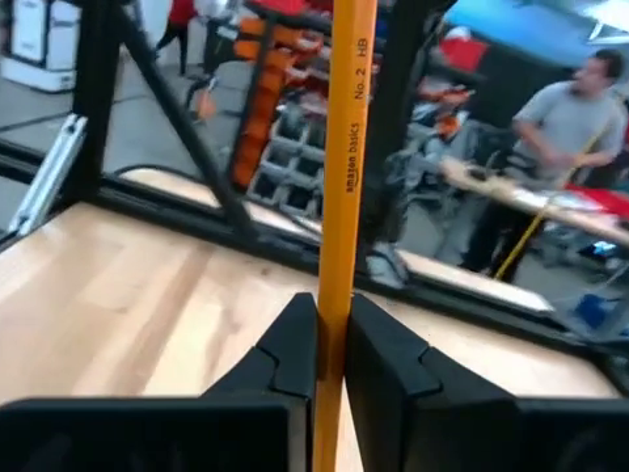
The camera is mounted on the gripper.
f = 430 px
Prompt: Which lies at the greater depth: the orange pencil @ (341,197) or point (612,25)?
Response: point (612,25)

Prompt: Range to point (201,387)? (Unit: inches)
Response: 12.9 inches

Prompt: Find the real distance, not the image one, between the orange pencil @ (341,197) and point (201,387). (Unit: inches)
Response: 11.5 inches

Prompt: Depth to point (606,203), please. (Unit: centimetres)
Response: 254.7 centimetres

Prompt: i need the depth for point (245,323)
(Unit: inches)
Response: 16.5 inches

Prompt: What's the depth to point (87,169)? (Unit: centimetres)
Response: 49.2 centimetres

